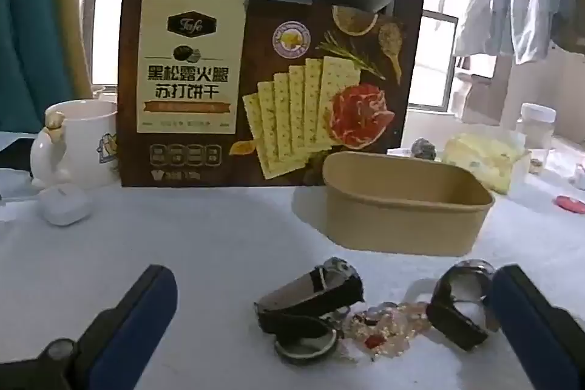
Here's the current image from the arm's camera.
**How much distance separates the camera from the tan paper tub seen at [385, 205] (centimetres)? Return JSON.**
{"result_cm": 30.6}

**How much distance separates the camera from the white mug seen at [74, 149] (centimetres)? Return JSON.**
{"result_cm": 32.6}

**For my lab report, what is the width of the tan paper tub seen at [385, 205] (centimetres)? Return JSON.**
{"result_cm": 14.4}

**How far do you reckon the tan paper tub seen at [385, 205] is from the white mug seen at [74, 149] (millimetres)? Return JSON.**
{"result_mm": 319}

